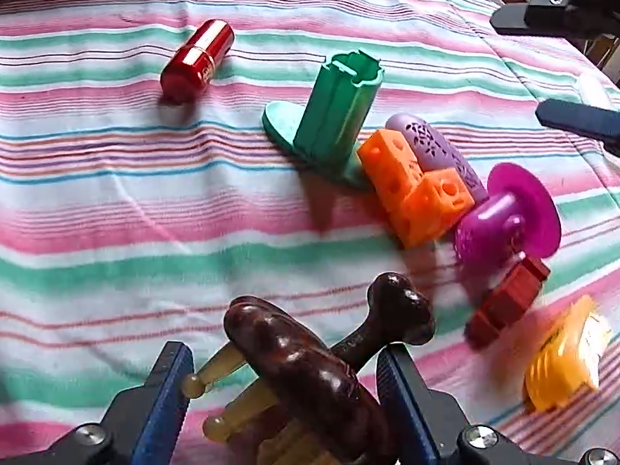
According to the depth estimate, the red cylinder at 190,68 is 8.4 inches from the camera.
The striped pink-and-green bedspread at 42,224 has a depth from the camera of 6.4 inches.
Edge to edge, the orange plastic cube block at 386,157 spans 1.1 inches.
